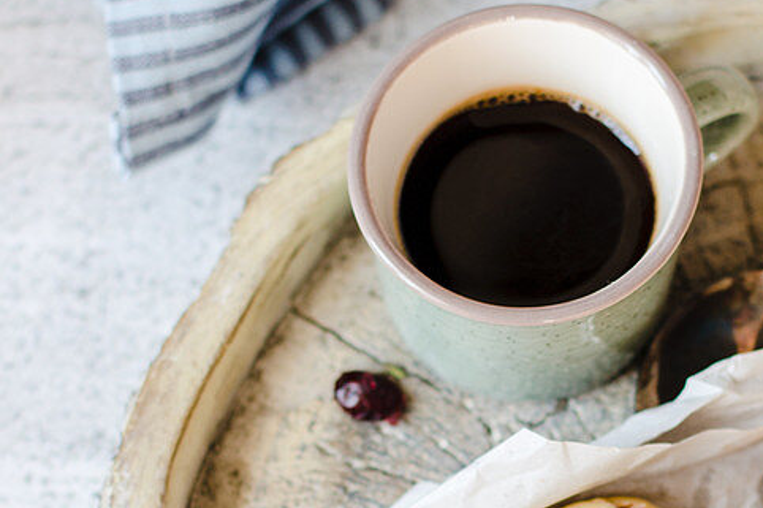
How wide is the ceramic coffee cup near (572, 78) where the fingers would close on it? No need to be exact.
Answer: 60mm
How wide does the hand have to open to take the pink cup rim? No need to be exact.
Answer: 59mm
